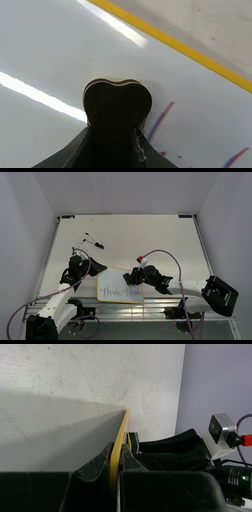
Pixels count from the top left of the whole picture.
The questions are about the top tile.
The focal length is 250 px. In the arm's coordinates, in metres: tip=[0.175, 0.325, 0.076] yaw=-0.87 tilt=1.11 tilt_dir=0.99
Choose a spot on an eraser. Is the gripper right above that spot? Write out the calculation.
Eraser: at (117, 100)
Where the gripper would land: (113, 134)
Error right in the picture ≈ 0.010 m
Error up in the picture ≈ 0.018 m
Picture right, in the arm's axes = (cos(yaw), sin(yaw)) = (cos(-0.87), sin(-0.87)) = (0.645, -0.764)
Picture up, in the arm's axes = (-sin(yaw), cos(yaw)) = (0.764, 0.645)
Move = error right × picture right + error up × picture up = 0.010 × (0.645, -0.764) + 0.018 × (0.764, 0.645) = (0.020, 0.004) m
Goal = tip + move = (0.175, 0.325) + (0.020, 0.004) = (0.195, 0.329) m
Distance to move = √(0.020² + 0.004²) = 0.02040 m
Lined up (within 0.02 m)? 0.02040 ≥ 0.02, so no
